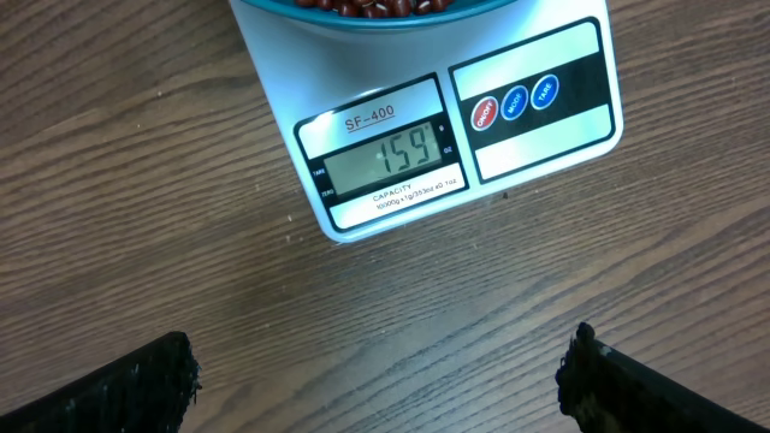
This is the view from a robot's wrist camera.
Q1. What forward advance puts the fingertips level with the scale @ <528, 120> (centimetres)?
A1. Around 11.1cm

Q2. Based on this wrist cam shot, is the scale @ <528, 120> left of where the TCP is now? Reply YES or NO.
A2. NO

